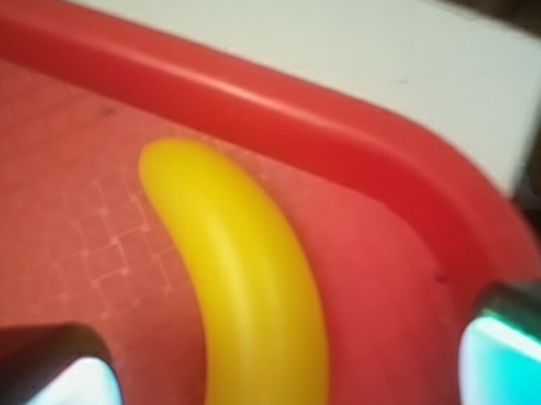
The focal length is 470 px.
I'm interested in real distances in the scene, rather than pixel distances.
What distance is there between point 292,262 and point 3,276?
77mm

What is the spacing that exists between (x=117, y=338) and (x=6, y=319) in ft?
0.099

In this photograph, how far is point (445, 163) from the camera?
0.344 ft

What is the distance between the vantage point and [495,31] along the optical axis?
0.405 ft

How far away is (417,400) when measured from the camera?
0.108 metres

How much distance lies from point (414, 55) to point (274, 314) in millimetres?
80

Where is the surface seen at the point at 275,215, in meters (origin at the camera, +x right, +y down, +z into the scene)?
(0.001, 0.003, 0.104)

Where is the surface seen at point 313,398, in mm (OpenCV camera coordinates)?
(9, 40, 95)

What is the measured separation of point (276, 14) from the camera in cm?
13.0

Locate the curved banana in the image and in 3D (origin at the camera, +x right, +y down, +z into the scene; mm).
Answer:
[245,310], at (-5, 22, 95)

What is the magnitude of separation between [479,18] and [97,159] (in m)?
0.112

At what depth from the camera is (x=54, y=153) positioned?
125mm

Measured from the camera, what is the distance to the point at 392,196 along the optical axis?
0.114 m

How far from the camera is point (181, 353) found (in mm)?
114

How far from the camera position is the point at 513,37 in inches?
4.83
